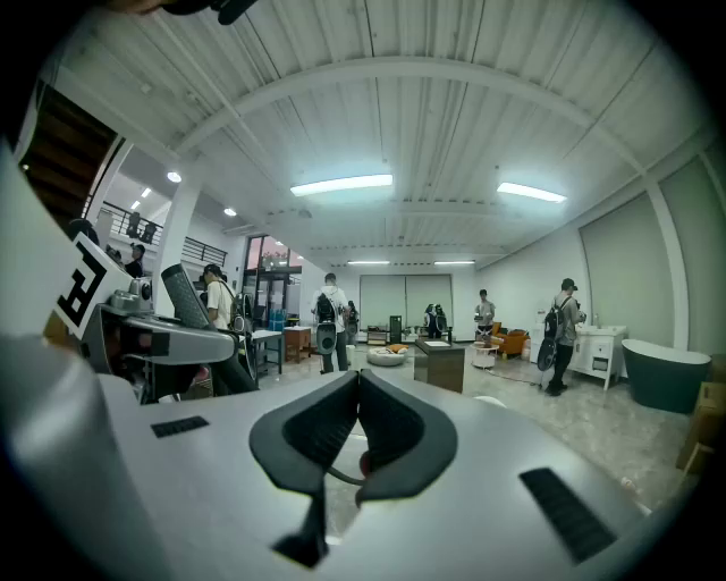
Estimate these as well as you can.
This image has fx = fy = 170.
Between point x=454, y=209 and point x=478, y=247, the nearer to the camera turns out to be point x=454, y=209.
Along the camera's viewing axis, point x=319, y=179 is 2.05 meters out.
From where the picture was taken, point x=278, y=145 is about 1.43 meters away.
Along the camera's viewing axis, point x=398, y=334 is 5.51 meters out.
